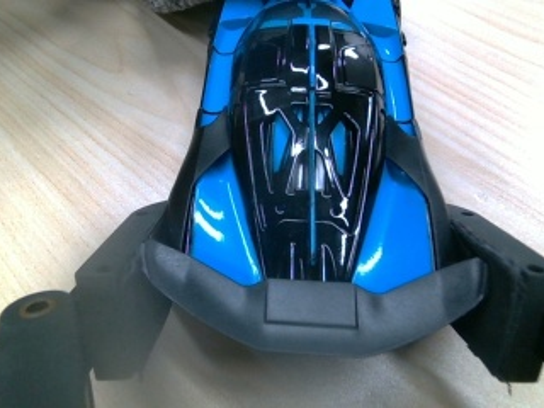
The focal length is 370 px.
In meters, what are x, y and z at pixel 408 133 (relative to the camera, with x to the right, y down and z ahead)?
(0.031, -0.016, 0.085)

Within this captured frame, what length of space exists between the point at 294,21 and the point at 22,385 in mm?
94

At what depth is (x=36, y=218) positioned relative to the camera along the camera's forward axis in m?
0.114

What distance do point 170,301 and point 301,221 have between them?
0.045m

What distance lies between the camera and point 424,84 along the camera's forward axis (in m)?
0.145

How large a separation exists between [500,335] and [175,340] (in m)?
0.074

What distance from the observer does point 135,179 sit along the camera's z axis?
12.2 centimetres

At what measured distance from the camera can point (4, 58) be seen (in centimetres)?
15.1

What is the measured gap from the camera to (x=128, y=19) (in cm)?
16.5

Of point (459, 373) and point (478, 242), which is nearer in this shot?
point (478, 242)

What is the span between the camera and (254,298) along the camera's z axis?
61mm

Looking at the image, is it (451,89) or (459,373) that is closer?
(459,373)

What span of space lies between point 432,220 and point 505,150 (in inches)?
3.09

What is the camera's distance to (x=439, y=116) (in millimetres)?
137

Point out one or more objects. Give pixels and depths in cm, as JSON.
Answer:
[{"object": "car", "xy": [311, 160], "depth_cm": 7.7}]

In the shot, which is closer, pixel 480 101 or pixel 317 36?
pixel 317 36

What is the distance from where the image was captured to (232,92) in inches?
3.59

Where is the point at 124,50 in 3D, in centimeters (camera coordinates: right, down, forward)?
(-6.2, -6.5, 15.4)
